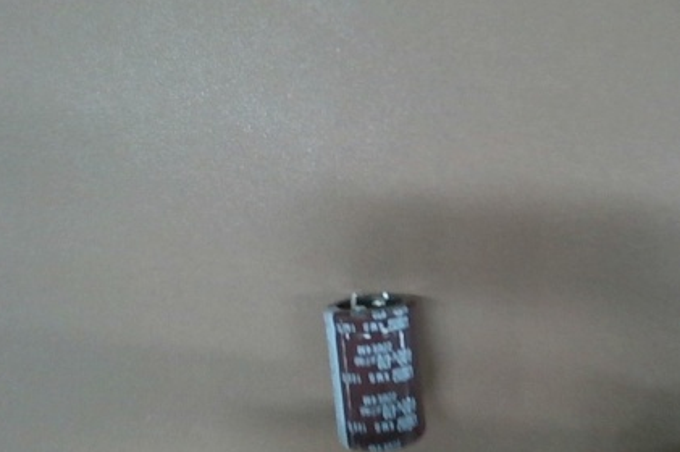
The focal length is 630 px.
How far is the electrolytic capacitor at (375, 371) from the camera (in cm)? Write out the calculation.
Actual size ≈ 2.8 cm
Opposite edges: (332, 376), (417, 367)
Apparent size = √((417 − 332)² + (376 − 367)²) = 85 px
Depth = focal length × actual size ÷ apparent size = 630 × 2.8 ÷ 85 = 20.8 cm
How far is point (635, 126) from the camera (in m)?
0.209
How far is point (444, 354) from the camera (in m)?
0.224
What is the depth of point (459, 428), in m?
0.228
